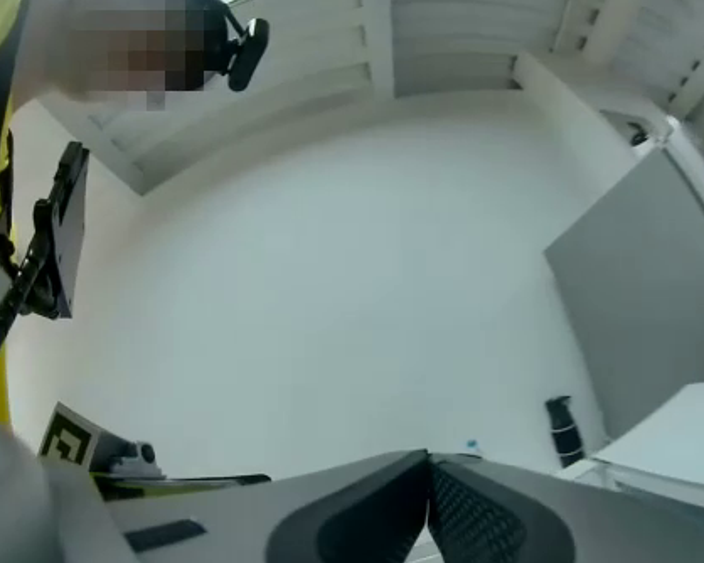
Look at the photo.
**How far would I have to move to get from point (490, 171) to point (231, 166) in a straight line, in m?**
The distance separating point (490, 171) and point (231, 166) is roughly 1.382 meters.

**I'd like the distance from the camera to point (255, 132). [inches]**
The depth of point (255, 132) is 61.2 inches.

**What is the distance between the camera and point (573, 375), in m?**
The z-distance from the camera to point (573, 375) is 0.624 meters.

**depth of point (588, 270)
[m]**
From the lens, point (588, 270) is about 0.528 meters away.

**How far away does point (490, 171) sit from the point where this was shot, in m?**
From the lens, point (490, 171) is about 1.058 meters away.

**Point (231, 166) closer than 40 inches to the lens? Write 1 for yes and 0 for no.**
0

